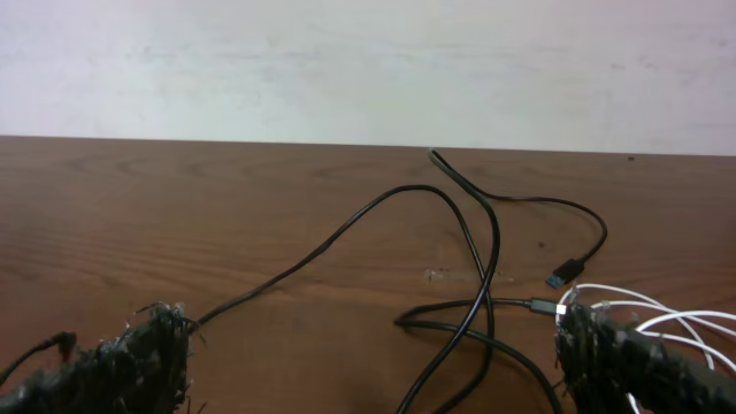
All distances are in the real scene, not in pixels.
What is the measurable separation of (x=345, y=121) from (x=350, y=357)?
0.409 metres

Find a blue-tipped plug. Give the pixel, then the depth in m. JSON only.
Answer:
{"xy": [564, 280], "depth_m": 0.340}

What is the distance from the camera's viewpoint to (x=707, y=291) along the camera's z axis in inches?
12.88

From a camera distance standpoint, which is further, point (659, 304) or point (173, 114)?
point (173, 114)

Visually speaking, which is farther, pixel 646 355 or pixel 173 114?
pixel 173 114

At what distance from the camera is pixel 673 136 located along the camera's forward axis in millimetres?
560

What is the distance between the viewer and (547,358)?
0.896 ft

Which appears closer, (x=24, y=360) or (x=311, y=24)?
(x=24, y=360)

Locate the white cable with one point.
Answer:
(656, 303)

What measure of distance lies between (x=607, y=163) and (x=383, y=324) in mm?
454

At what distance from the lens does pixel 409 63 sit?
1.793 feet

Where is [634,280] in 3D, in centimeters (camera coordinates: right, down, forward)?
(24.9, 6.9, 34.1)

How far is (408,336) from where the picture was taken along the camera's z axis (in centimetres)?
29.2

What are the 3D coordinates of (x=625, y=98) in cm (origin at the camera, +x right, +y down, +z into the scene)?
(38.1, -15.6, 54.0)

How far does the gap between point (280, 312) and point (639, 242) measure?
0.374 metres

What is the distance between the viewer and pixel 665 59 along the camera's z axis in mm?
511

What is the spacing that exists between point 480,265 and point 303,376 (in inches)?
7.62

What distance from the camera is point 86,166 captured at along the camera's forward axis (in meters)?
0.562

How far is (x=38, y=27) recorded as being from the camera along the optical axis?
575 millimetres
